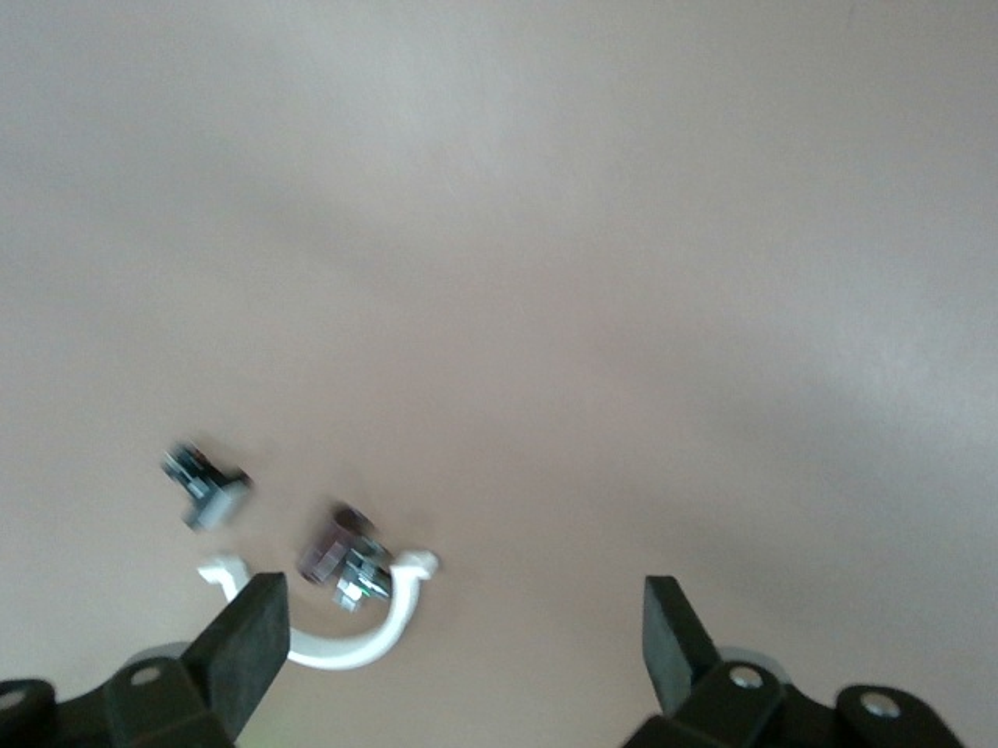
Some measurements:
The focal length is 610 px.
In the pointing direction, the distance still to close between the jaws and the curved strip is 12.9 in.
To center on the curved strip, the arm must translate left.
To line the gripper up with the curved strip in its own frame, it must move 7.8 in down.
